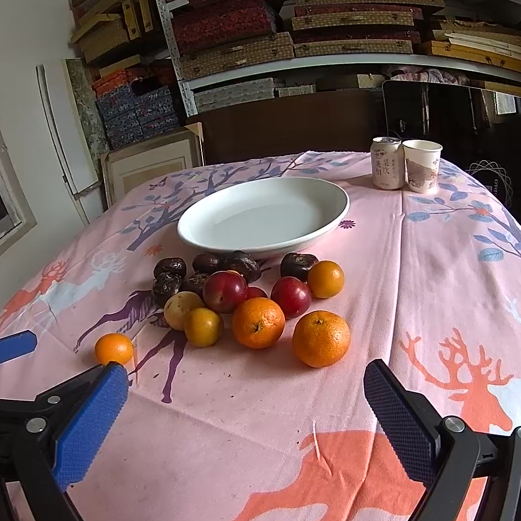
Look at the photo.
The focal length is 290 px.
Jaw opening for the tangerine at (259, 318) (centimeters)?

To grasp the tangerine at (259, 318), the gripper must open about 4.4 cm.

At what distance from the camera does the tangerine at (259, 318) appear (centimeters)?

The tangerine at (259, 318) appears at a camera distance of 23.8 cm.

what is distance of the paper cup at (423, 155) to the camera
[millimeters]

The estimated depth of the paper cup at (423, 155) from the camera is 383 mm.

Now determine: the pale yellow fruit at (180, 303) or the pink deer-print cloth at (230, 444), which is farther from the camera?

For the pale yellow fruit at (180, 303) versus the pink deer-print cloth at (230, 444), the deeper object is the pale yellow fruit.

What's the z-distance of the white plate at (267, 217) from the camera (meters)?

Seen from the camera, the white plate at (267, 217) lies at a depth of 0.450 m.

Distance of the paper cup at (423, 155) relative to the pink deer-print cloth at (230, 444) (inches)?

distance from the pink deer-print cloth at (230, 444) to the paper cup at (423, 155) is roughly 18.9 in

